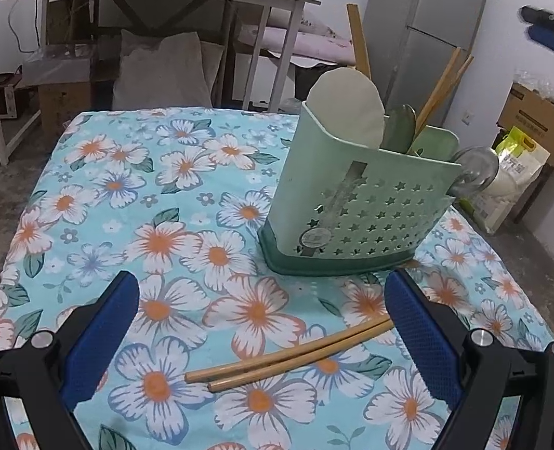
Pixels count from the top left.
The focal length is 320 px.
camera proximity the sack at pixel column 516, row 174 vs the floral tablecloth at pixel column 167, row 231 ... floral tablecloth
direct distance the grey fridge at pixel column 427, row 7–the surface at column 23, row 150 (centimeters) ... 237.6
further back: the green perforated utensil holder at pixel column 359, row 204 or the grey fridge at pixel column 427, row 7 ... grey fridge
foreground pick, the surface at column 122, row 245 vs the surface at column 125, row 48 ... surface at column 122, row 245
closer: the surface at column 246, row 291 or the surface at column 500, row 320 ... surface at column 246, row 291
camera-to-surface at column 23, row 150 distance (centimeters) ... 105.2
